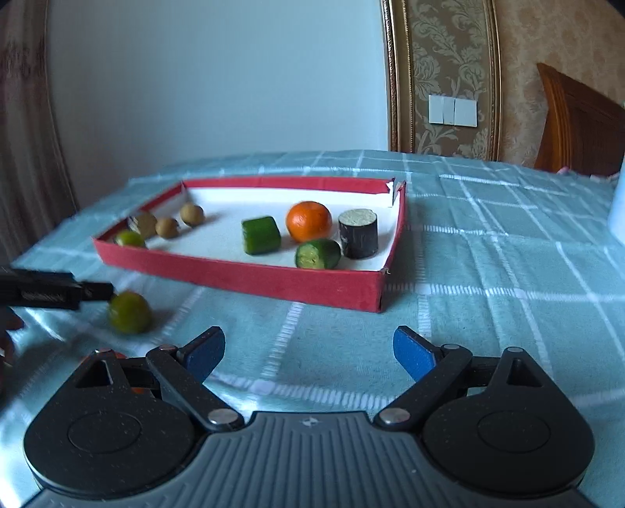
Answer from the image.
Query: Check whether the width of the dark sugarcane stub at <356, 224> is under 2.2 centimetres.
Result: No.
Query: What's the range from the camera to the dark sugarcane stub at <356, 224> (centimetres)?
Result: Approx. 23.7 centimetres.
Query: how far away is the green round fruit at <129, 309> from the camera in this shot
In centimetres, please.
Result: Approx. 18.1 centimetres.
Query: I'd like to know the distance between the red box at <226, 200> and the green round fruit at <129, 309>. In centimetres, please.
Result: Approx. 25.1 centimetres.
